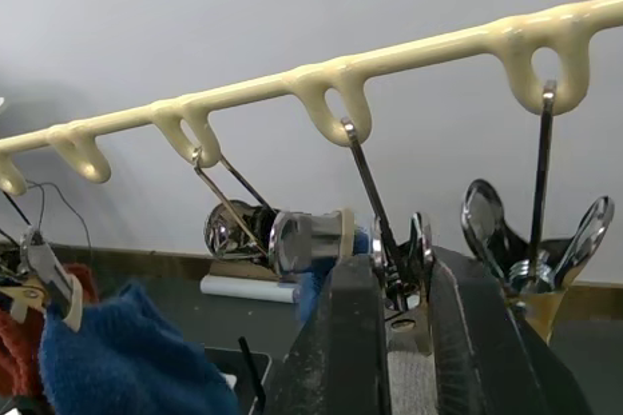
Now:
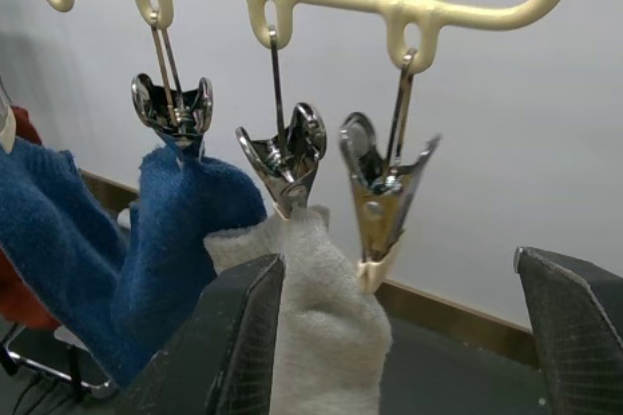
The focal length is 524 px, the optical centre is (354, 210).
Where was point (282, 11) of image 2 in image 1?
moved
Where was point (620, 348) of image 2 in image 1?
on the gripper
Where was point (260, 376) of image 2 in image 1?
on the gripper
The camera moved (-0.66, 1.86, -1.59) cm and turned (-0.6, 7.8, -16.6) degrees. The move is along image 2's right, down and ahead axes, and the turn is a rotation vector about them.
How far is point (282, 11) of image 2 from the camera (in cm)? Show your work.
Same point in image 1: it moved, so can't triangulate
Depth ≈ 19.7 cm
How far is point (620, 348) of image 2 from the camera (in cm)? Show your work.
Same point in image 1: it moves with the camera, so can't triangulate
Depth ≈ 6.8 cm
